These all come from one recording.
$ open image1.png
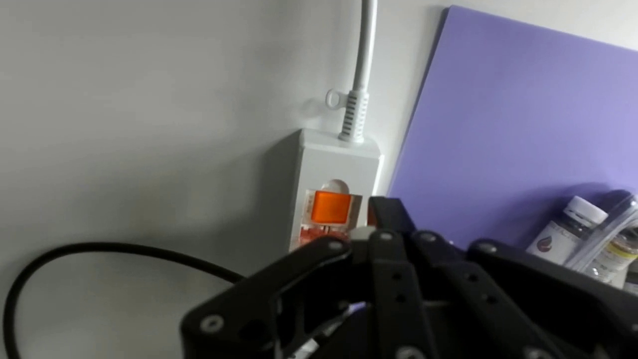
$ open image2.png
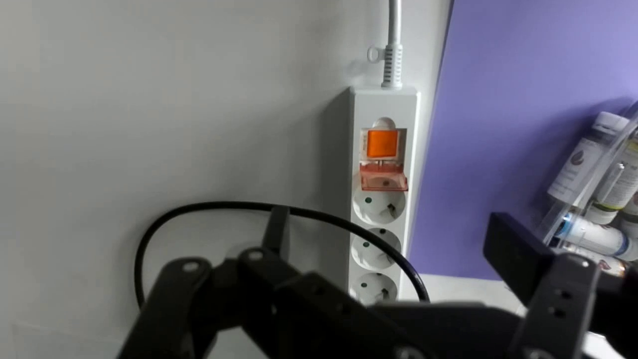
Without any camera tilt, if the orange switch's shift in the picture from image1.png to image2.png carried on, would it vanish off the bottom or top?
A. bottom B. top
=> B
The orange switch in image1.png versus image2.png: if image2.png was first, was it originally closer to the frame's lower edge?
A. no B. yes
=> A
